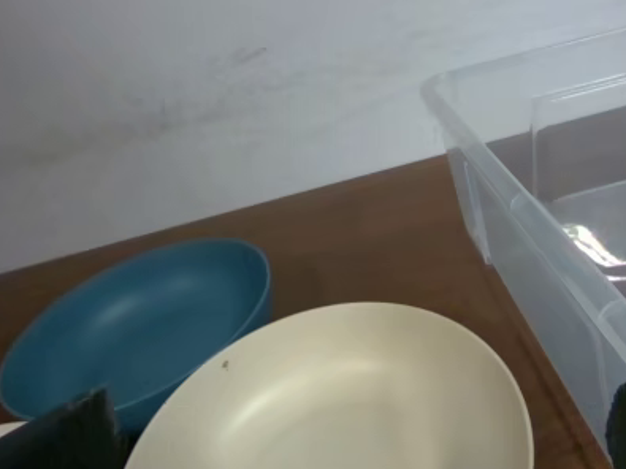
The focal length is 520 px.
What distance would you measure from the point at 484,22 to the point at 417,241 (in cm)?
26.7

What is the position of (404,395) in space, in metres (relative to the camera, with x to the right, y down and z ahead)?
(0.056, 0.097, 0.308)

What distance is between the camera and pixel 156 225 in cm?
64.2

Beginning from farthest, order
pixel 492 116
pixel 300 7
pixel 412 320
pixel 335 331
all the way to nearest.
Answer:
pixel 300 7, pixel 492 116, pixel 335 331, pixel 412 320

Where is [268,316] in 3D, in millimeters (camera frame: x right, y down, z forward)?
(-32, 61, 391)

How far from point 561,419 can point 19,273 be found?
61.8 centimetres

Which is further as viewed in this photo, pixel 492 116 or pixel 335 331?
pixel 492 116

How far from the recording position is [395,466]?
27.6cm

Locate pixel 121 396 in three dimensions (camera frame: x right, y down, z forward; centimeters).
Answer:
(-14.2, 12.1, 40.1)

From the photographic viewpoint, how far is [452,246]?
1.456ft

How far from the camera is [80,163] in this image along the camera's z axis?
60.2 centimetres

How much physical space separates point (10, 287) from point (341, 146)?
410 mm

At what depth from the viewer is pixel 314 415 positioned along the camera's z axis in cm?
32.2

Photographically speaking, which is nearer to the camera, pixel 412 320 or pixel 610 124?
pixel 412 320

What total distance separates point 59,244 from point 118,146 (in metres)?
0.150

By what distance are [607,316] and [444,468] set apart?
149mm

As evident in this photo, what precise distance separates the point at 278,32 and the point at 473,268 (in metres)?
0.320

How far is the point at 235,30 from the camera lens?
1.773ft

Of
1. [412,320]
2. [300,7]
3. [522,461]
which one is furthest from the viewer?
[300,7]

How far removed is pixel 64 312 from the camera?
0.454 meters

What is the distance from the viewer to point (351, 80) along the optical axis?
568 millimetres

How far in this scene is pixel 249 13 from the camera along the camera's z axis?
1.750 feet

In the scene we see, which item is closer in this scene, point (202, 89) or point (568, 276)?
point (568, 276)
